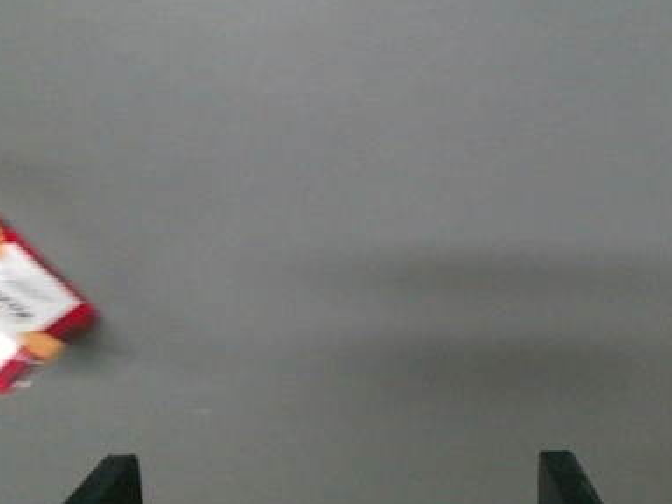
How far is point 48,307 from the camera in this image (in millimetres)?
553

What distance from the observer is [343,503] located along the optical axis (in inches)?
24.77

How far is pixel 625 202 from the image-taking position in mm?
540

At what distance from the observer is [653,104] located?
1.701 feet

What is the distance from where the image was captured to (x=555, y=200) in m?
0.544

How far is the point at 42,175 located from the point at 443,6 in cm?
35.1

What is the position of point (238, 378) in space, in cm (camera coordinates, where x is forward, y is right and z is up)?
(60.5, -8.4, -11.1)

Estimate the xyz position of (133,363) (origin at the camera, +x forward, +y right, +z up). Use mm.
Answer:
(608, -176, -97)

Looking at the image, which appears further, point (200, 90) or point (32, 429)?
point (32, 429)

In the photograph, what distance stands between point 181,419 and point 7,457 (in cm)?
16.7

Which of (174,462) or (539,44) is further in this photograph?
(174,462)

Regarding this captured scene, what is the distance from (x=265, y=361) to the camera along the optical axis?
598 millimetres

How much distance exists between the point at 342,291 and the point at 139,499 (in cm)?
42.3

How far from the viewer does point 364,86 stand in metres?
0.533

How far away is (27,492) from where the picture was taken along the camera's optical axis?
0.650m

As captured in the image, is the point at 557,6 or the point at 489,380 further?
the point at 489,380

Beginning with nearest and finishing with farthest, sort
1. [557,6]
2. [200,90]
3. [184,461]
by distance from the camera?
1. [557,6]
2. [200,90]
3. [184,461]

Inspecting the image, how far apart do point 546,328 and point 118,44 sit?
419mm

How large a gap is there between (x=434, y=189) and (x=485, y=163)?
0.151 ft

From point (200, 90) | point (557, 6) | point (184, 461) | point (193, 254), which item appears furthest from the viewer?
point (184, 461)

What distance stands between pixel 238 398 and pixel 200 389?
3.5cm

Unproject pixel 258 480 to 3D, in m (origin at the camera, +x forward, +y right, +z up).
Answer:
(0.629, -0.070, -0.209)

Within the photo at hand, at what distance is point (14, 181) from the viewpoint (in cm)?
57.4
